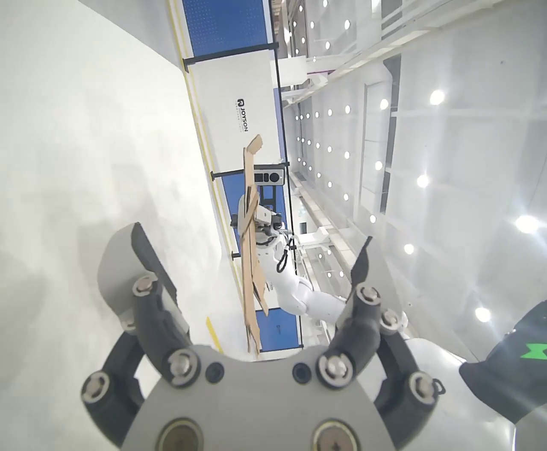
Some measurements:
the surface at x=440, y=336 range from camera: 375 cm
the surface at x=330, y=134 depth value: 647 cm
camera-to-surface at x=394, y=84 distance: 396 cm
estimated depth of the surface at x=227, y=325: 285 cm
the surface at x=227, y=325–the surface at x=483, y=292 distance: 409 cm
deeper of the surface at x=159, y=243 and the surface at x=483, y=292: the surface at x=483, y=292
